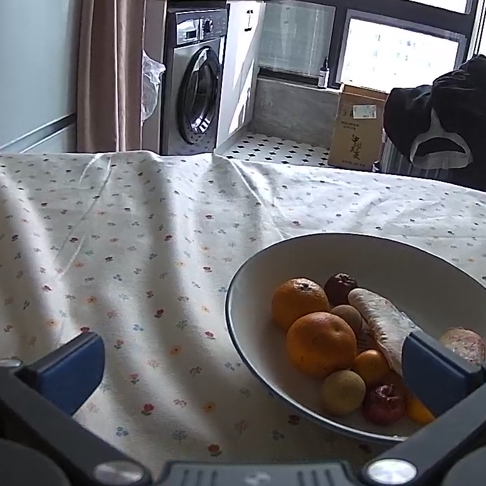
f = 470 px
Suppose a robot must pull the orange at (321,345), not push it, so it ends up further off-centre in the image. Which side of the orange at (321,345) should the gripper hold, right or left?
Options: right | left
right
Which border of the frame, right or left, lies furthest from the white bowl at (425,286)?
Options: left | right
left
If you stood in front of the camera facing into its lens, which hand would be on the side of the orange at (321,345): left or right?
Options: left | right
left
